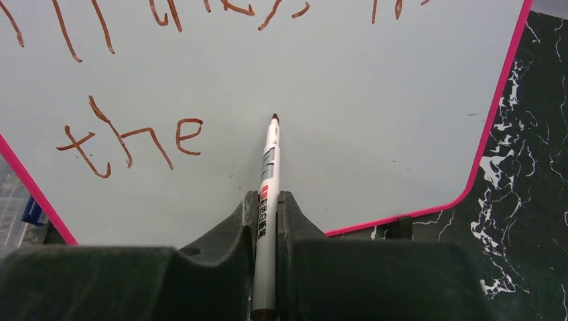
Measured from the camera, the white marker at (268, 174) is 15.3 cm away.
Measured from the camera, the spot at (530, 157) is 33.2 cm away.
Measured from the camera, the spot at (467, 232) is 29.6 cm away.
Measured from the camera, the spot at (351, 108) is 20.7 cm away.
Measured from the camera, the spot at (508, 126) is 34.7 cm away.
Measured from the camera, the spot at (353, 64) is 19.0 cm away.
